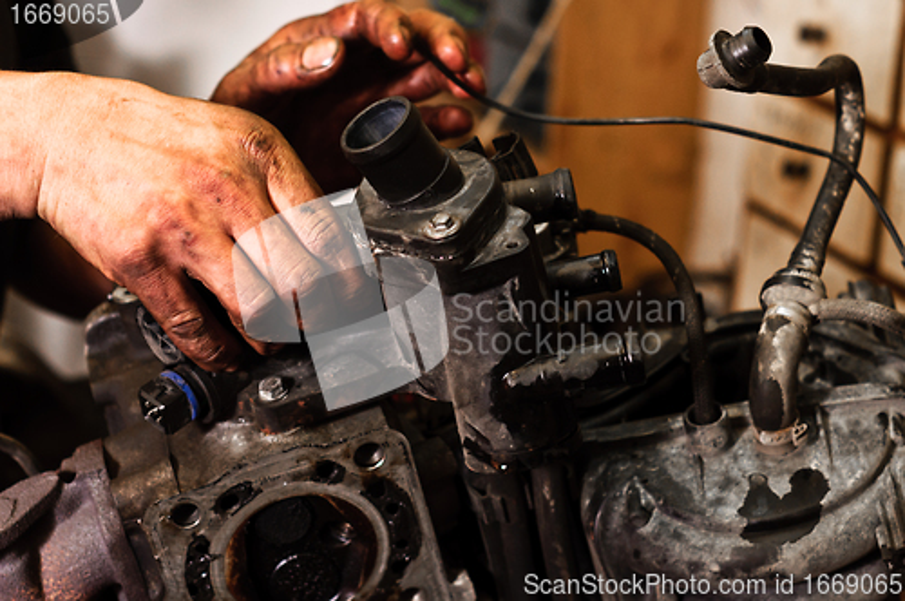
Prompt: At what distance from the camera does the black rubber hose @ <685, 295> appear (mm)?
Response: About 559 mm

